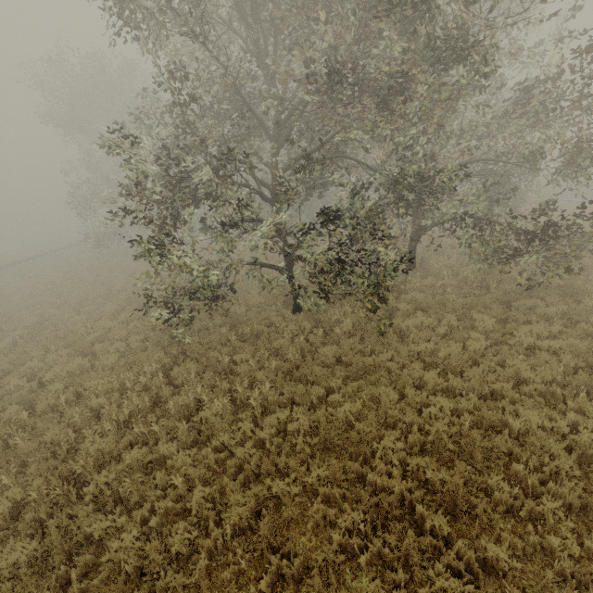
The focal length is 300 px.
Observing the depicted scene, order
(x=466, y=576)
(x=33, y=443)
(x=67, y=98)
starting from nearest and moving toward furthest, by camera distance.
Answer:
(x=466, y=576) → (x=33, y=443) → (x=67, y=98)

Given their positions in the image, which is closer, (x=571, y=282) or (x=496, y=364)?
(x=496, y=364)

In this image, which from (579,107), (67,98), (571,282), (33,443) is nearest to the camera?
(33,443)

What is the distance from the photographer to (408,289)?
1198 centimetres

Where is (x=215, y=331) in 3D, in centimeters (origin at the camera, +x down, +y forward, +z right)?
(132, 1130, -309)

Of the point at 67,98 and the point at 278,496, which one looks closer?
the point at 278,496

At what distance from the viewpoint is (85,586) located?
4.49 meters

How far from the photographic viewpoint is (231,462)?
6141 mm

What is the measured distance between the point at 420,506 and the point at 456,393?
10.1 ft

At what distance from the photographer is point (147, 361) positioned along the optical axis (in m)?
9.51

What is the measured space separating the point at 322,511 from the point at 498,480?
3215 mm

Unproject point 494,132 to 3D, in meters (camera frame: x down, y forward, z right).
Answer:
(-5.40, 9.79, 6.53)

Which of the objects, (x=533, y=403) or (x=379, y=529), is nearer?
(x=379, y=529)

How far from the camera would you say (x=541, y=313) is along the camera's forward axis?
937 cm

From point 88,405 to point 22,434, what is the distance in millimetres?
1386

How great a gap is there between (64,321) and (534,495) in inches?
730

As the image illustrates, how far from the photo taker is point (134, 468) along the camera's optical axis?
20.0ft

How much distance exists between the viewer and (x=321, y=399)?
7742 mm

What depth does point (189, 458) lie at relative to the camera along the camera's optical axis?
6254 millimetres

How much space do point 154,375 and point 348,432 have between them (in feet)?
21.0
